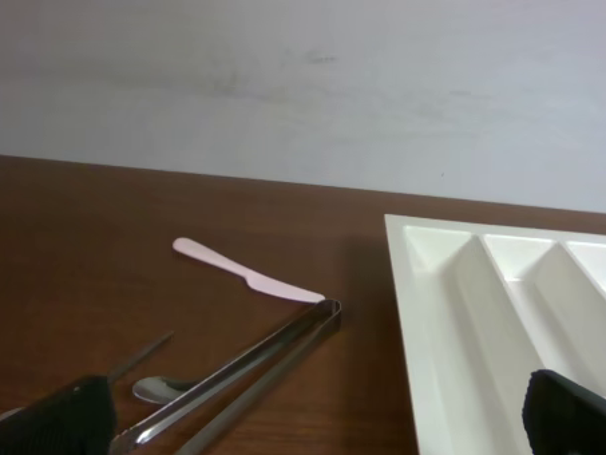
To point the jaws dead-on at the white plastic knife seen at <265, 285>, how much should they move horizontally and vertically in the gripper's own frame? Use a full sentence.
The sideways and vertical offset from the gripper's axis to the white plastic knife seen at <265, 285> is 5.4 cm left and 14.4 cm down.
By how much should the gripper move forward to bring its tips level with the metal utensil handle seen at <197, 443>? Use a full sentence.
Depth-wise, along the approach, the metal utensil handle seen at <197, 443> lies in front of the fingers by 10.9 cm.
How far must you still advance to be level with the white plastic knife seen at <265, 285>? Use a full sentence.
The axial distance from the jaws to the white plastic knife seen at <265, 285> is 27.7 cm.
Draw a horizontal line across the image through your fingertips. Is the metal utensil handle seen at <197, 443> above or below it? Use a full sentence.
In the image, the metal utensil handle seen at <197, 443> is below the fingertips.
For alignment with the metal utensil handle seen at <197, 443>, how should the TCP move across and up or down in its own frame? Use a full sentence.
In gripper coordinates, pointing the fingers straight at the metal utensil handle seen at <197, 443> calls for a shift of 7.5 cm left and 15.1 cm down.
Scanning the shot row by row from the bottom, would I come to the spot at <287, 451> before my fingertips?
Yes.
